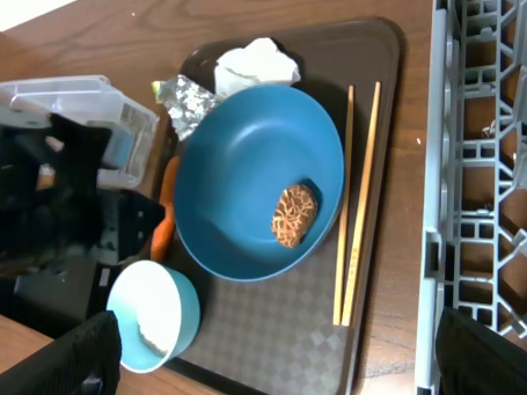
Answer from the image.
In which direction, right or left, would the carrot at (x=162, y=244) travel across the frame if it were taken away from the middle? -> left
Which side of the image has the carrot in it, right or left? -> left
